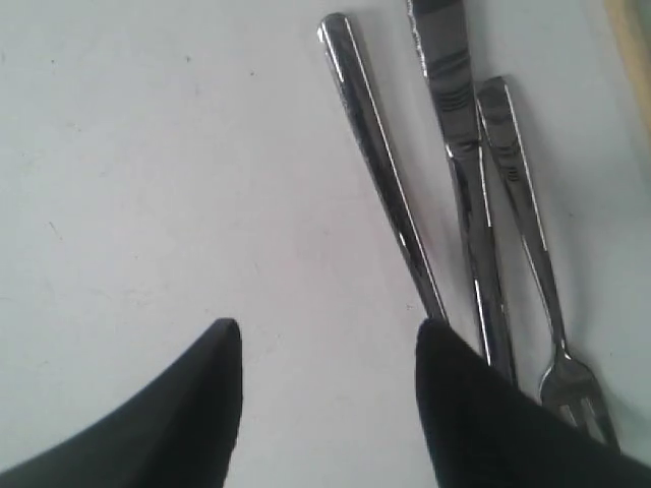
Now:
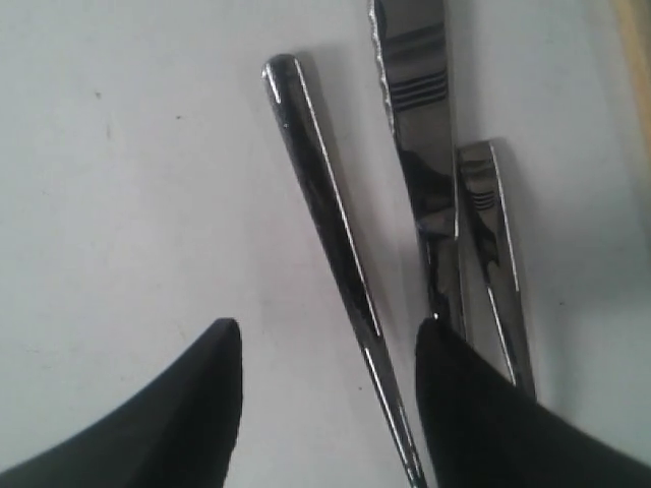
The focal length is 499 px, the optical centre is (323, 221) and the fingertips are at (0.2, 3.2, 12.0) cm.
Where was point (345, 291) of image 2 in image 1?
[391, 216]
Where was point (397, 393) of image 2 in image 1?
[439, 310]
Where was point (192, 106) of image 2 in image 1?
[261, 62]
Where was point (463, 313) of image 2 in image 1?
[490, 230]
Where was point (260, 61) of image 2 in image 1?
[317, 20]
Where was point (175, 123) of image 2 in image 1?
[247, 79]
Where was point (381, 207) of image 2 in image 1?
[418, 141]
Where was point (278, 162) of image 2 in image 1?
[332, 107]
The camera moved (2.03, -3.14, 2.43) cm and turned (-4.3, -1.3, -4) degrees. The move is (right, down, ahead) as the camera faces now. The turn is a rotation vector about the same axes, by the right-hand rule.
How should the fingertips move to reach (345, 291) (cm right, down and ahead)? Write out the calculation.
In image 1: (391, 216)
Lens distortion: small
With the camera's turn undone = (391, 216) rotated by (4.3, 1.3, 4) degrees = (404, 184)
Parallax in y = 184 - 291 = -107 px
Pixels from centre = 184 - 221 = -37 px
Depth = (focal length * move down - pixels from centre * move ahead) / parallax = (499 * (-3.14) - (-37) * 2.43) / (-107) = (-1566.86 - (-89.91)) / (-107) = -1476.95 / (-107) = 13.8 cm
Right of the camera = (x - centre x) * depth / focal length = (345 - 323) * 13.8 / 499 = 0.6 cm
Down from the camera = (y - centre y) * depth / focal length = (291 - 221) * 13.8 / 499 = 1.9 cm
Offset = (right, down, depth) - fingertips = (0.6, 1.9, 13.8) - (0.2, 3.2, 12.0) = (0.4, -1.3, 1.8) cm
Between the fingers? no
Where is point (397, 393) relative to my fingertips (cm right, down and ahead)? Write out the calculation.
In image 1: (439, 310)
Lens distortion: small
With the camera's turn undone = (439, 310) rotated by (4.3, 1.3, 4) degrees = (444, 280)
Parallax in y = 280 - 393 = -113 px
Pixels from centre = 280 - 221 = 59 px
Depth = (focal length * move down - pixels from centre * move ahead) / parallax = (499 * (-3.14) - 59 * 2.43) / (-113) = (-1566.86 - 143.37) / (-113) = -1710.23 / (-113) = 15.1 cm
Right of the camera = (x - centre x) * depth / focal length = (397 - 323) * 15.1 / 499 = 2.2 cm
Down from the camera = (y - centre y) * depth / focal length = (393 - 221) * 15.1 / 499 = 5.2 cm
Offset = (right, down, depth) - fingertips = (2.2, 5.2, 15.1) - (0.2, 3.2, 12.0) = (2.0, 2.0, 3.1) cm
Between the fingers? no
